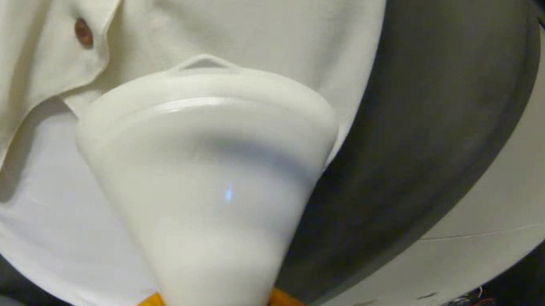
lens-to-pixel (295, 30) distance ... 12 centimetres
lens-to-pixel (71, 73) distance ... 11 centimetres
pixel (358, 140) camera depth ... 16 centimetres
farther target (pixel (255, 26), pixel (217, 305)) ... pixel (255, 26)
